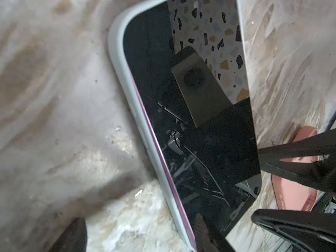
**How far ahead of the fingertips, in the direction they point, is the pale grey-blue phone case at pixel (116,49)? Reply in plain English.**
That'd be 22 mm.

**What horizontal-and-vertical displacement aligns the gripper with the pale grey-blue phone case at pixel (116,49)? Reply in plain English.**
Roughly 8 mm left and 73 mm up.

